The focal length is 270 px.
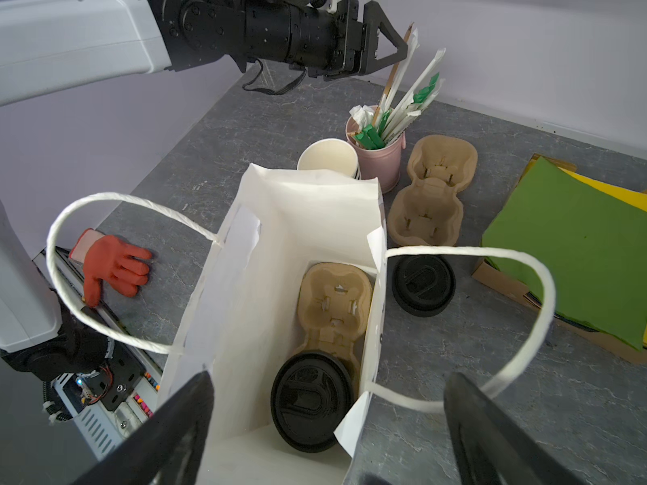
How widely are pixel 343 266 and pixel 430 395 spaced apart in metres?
0.200

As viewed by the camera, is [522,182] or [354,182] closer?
[354,182]

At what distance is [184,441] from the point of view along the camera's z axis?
0.084 m

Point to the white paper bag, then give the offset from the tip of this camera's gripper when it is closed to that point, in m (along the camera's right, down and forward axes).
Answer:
[292,218], offset (-0.035, -0.073, 0.211)

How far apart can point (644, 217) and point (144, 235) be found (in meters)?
0.856

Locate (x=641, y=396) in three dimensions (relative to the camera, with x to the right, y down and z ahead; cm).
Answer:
(38.5, 17.5, 32.9)

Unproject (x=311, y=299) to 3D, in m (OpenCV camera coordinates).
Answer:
(-0.017, 0.080, 0.418)

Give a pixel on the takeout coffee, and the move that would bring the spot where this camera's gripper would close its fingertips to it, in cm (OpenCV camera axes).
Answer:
(311, 401), offset (-1.2, 10.5, 19.0)

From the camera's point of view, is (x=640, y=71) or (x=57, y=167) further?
(x=57, y=167)

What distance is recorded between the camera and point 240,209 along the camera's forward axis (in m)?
0.232

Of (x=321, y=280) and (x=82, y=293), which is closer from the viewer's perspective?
(x=321, y=280)

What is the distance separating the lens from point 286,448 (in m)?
0.285

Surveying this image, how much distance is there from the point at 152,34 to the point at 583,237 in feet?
1.807

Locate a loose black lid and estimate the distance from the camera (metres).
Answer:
(422, 283), 0.393 metres

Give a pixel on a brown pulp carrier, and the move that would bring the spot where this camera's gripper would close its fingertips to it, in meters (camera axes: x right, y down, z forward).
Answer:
(334, 302), offset (0.018, 0.042, 0.343)

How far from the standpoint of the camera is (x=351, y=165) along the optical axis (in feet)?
1.273

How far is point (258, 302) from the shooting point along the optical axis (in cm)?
28.2

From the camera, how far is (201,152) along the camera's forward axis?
2.190 ft

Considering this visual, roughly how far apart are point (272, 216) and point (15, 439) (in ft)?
1.935

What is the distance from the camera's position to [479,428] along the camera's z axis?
0.072 m

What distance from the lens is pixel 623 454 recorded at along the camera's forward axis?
314 mm
